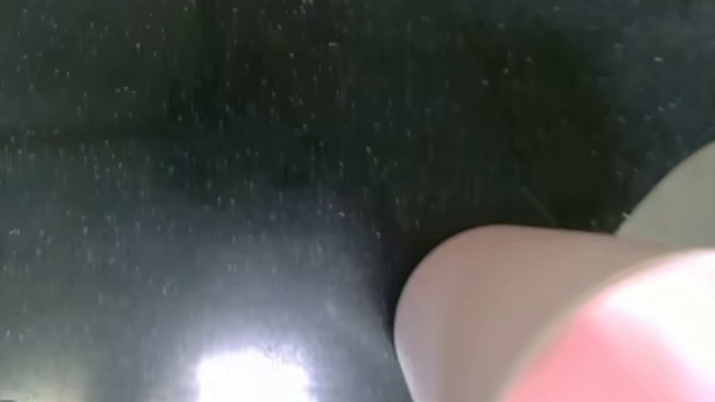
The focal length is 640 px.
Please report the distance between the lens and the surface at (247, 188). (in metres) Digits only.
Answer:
0.167
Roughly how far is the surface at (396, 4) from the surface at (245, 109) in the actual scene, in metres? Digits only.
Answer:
0.048
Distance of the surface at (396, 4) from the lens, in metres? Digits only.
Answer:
0.173
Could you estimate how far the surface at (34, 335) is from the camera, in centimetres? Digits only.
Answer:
15.6
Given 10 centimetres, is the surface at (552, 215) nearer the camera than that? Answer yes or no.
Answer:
no
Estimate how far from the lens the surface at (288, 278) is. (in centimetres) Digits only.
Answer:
17.1
